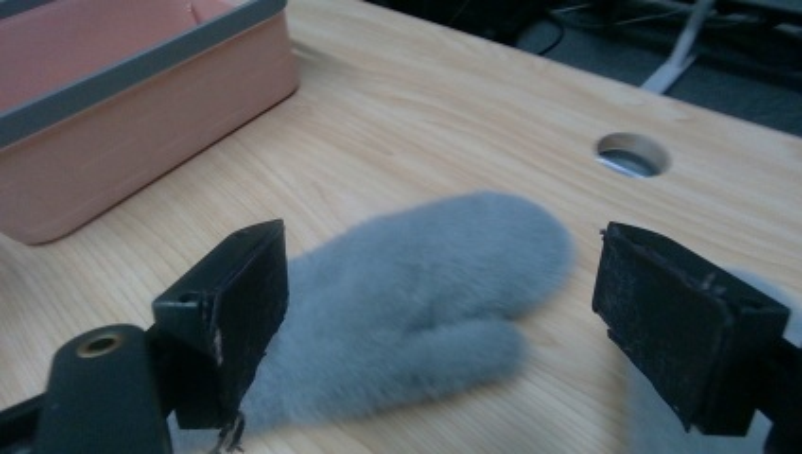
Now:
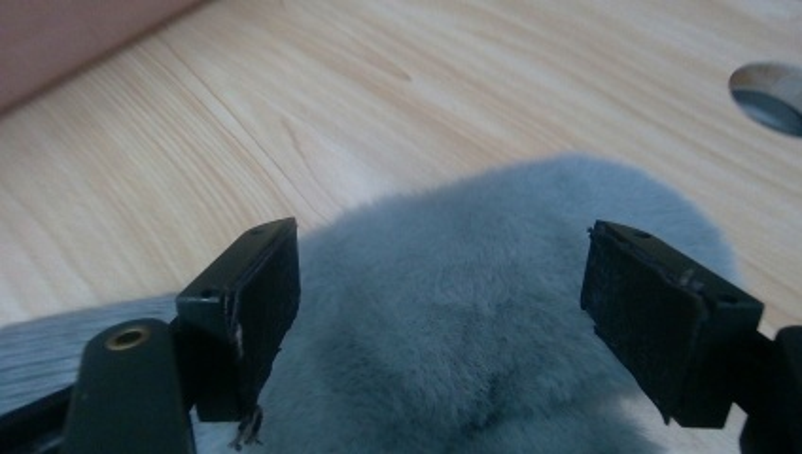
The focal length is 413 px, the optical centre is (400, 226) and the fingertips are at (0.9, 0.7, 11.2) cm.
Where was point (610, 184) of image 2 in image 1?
[500, 205]
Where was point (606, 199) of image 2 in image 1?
[497, 213]
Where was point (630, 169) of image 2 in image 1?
[519, 197]
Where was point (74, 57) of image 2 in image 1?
[185, 152]
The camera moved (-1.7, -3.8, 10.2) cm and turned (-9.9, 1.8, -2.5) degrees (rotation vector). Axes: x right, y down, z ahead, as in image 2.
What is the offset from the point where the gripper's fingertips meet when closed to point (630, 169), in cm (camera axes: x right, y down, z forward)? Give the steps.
Same point in image 1: (519, 197)
Lens distortion: small
Without the rotation = (519, 197) rotated by (9.9, -1.8, 2.5) degrees = (511, 129)
Disparity in x = 511 − 630 = -119 px
Pixels from centre = 511 − 400 = 111 px
Depth = (focal length × move right − pixels from centre × move ahead) / disparity = (413 × (-1.7) − 111 × 10.2) / (-119) = (-702.1 − 1132.2) / (-119) = -1834.3 / (-119) = 15.4 cm
Right of the camera = (x − centre x) × depth / focal length = (630 − 400) × 15.4 / 413 = 8.6 cm
Down from the camera = (y − centre y) × depth / focal length = (169 − 226) × 15.4 / 413 = -2.1 cm
From the fingertips = (right, down, depth) − fingertips = (8.6, -2.1, 15.4) − (0.9, 0.7, 11.2) = (7.7, -2.8, 4.2) cm
If I closed now, would that point be between the fingertips? no
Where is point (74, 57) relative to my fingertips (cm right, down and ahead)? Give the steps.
Same point in image 1: (185, 152)
Lens distortion: small
Without the rotation = (185, 152) rotated by (9.9, -1.8, 2.5) degrees = (162, 63)
Disparity in x = 162 − 74 = 88 px
Pixels from centre = 162 − 400 = -238 px
Depth = (focal length × move right − pixels from centre × move ahead) / disparity = (413 × (-1.7) − (-238) × 10.2) / 88 = (-702.1 − (-2427.6)) / 88 = 1725.5 / 88 = 19.6 cm
Right of the camera ≈ -15.6 cm
Down from the camera ≈ -8.2 cm
From the fingertips = (right, down, depth) − fingertips = (-15.6, -8.2, 19.6) − (0.9, 0.7, 11.2) = (-16.5, -8.9, 8.4) cm
If I closed now, would that point be between the fingertips? no
